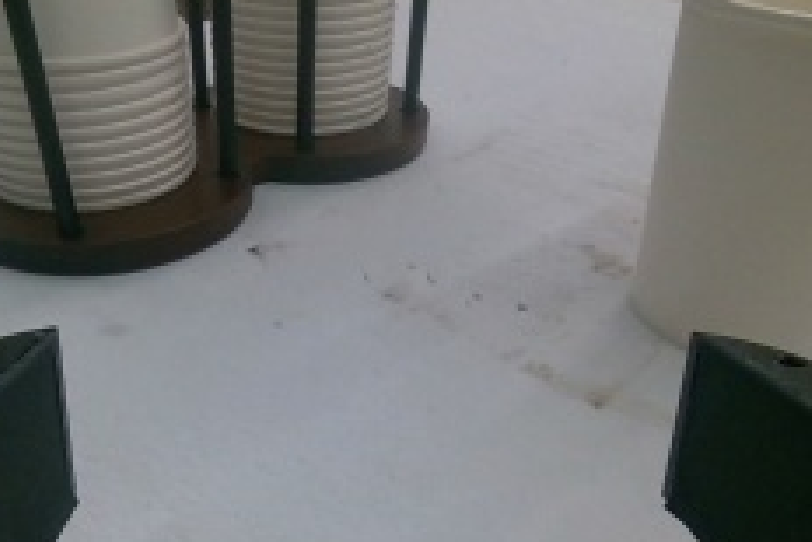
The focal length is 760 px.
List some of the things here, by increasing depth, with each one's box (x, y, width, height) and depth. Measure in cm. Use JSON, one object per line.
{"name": "white paper cup", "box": [234, 14, 162, 42], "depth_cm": 28.7}
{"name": "white paper cup", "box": [234, 24, 158, 46], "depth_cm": 29.1}
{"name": "white paper cup", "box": [234, 52, 158, 35], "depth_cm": 29.4}
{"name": "white paper cup", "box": [238, 91, 150, 45], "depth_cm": 30.3}
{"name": "white paper cup", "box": [234, 63, 158, 35], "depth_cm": 30.5}

